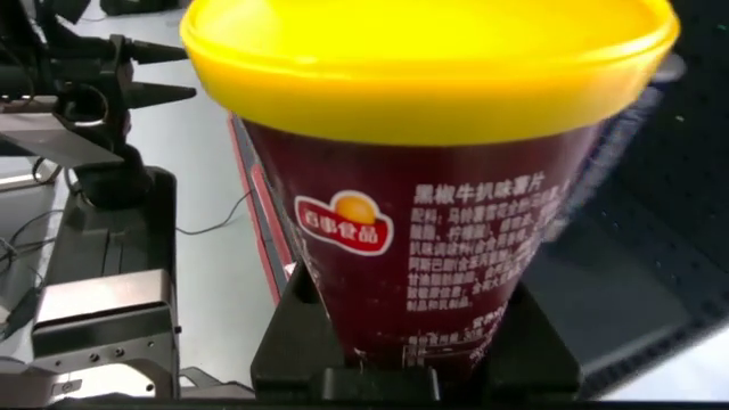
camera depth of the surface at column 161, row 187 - 57.9 cm
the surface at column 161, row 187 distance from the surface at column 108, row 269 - 15.0 cm
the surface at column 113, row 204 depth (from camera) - 52.3 cm
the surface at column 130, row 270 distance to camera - 48.2 cm
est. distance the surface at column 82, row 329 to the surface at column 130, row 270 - 8.2 cm
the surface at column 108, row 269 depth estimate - 47.7 cm
